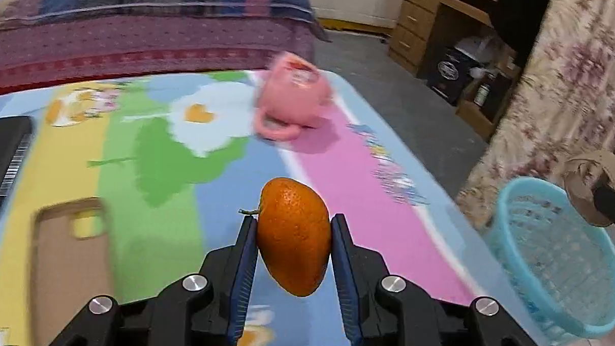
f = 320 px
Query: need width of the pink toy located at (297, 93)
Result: Measured across, the pink toy located at (297, 93) comes to 7.4 centimetres.
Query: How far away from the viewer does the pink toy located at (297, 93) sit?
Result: The z-distance from the camera to the pink toy located at (297, 93) is 33.6 centimetres.
